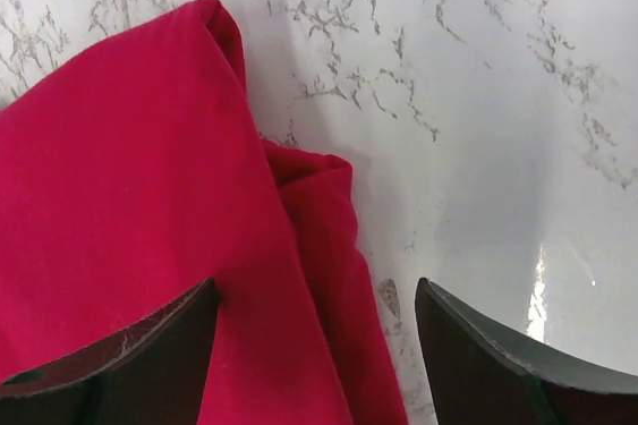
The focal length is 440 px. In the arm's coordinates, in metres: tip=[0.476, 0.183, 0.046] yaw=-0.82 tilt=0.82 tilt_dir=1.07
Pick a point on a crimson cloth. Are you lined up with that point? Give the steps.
Crimson cloth: pixel (127, 185)
Going straight down, the gripper lands at: (315, 294)
Error right in the picture ≈ -0.069 m
Error up in the picture ≈ 0.037 m
Picture right, in the arm's axes = (cos(yaw), sin(yaw)) = (cos(-0.82), sin(-0.82)) = (0.682, -0.731)
Picture up, in the arm's axes = (-sin(yaw), cos(yaw)) = (0.731, 0.682)
Move = error right × picture right + error up × picture up = -0.069 × (0.682, -0.731) + 0.037 × (0.731, 0.682) = (-0.020, 0.076) m
Goal = tip + move = (0.476, 0.183) + (-0.020, 0.076) = (0.456, 0.259) m
Distance to move = √((-0.020)² + 0.076²) = 0.079 m
Lined up (within 0.02 m)? 0.079 ≥ 0.02, so no
